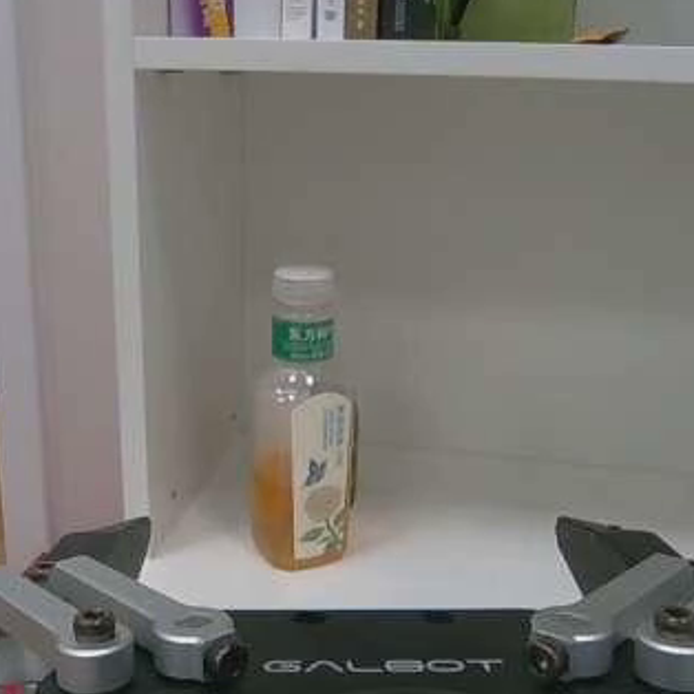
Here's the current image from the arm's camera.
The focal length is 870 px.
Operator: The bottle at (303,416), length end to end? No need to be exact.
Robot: ~21 centimeters
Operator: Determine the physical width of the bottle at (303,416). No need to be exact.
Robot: ~7 centimeters
